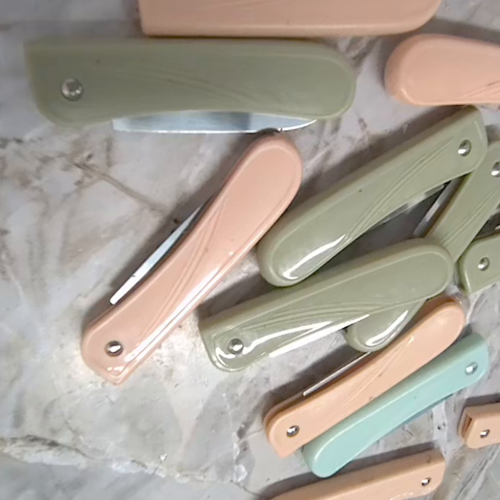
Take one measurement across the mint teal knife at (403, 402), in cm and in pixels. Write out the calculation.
True span: about 9.5 cm
Edge pixels: (309, 466), (487, 347)
Apparent span = sqrt((487 - 309)^2 + (466 - 347)^2) = 214 px
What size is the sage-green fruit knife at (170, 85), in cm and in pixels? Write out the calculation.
True span: about 9.6 cm
Edge pixels: (31, 84), (354, 87)
Apparent span = sqrt((354 - 31)^2 + (87 - 84)^2) = 323 px
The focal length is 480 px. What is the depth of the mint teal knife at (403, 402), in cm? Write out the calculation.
Distance from the camera = focal length * true span / apparent span = 480 * 9.5 / 214 = 21.3 cm
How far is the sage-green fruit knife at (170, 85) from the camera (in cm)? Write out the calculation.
Distance from the camera = focal length * true span / apparent span = 480 * 9.6 / 323 = 14.3 cm
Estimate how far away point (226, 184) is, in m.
0.156
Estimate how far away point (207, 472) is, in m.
0.203
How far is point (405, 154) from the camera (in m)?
0.174
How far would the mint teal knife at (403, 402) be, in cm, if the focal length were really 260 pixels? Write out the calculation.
Distance from the camera = focal length * true span / apparent span = 260 * 9.5 / 214 = 11.5 cm
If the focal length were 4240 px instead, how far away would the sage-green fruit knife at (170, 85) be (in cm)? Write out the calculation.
Distance from the camera = focal length * true span / apparent span = 4240 * 9.6 / 323 = 126.0 cm
